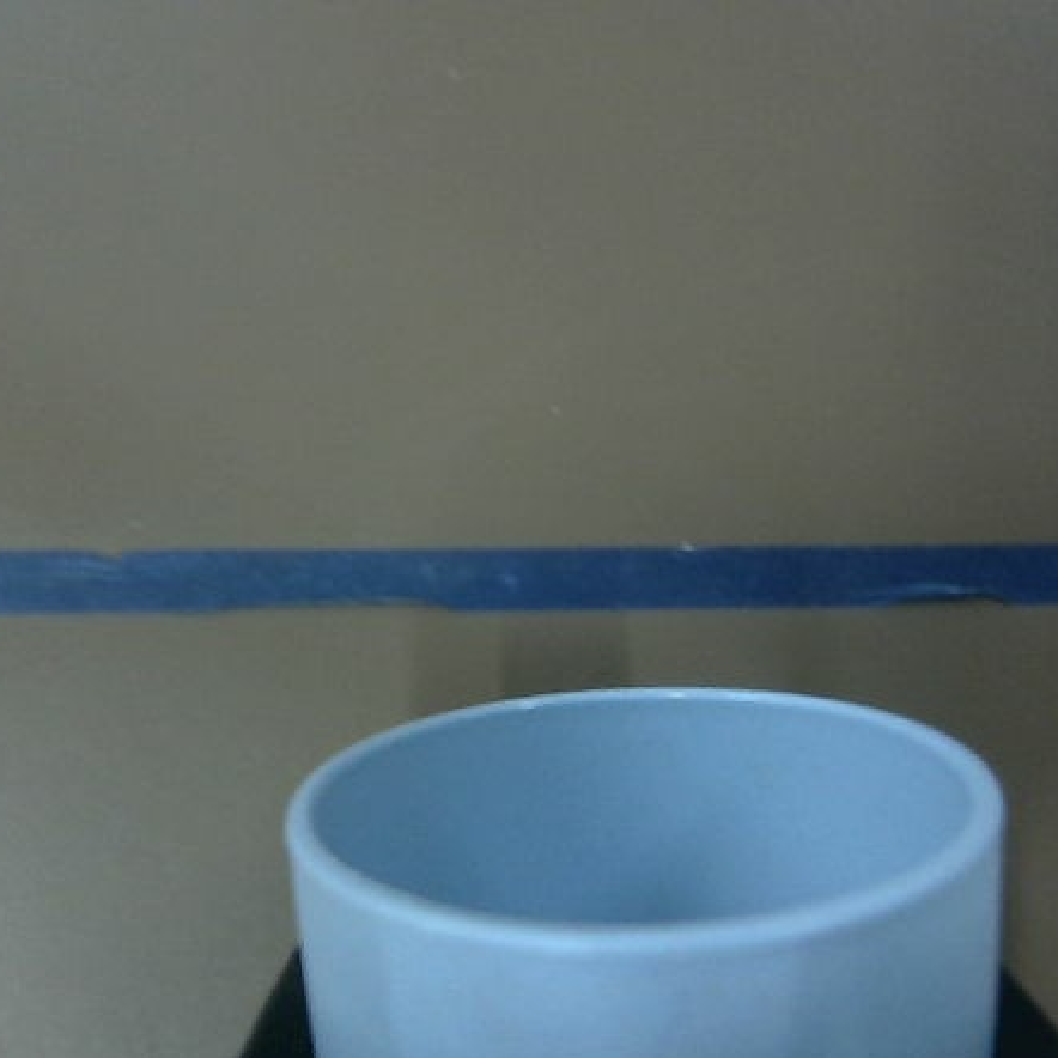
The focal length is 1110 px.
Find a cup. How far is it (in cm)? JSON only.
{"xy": [647, 884], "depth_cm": 16.4}
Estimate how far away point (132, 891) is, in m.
0.172
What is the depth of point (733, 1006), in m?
0.103
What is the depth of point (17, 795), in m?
0.171
